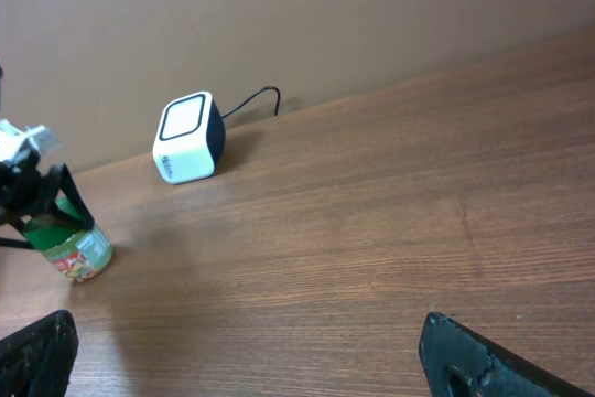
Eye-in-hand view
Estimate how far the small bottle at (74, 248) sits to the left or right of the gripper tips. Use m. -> 0.196 metres left
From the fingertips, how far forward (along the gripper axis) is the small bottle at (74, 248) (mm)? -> 263 millimetres
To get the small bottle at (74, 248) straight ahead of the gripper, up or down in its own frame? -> down
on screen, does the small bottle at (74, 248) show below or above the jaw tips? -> above
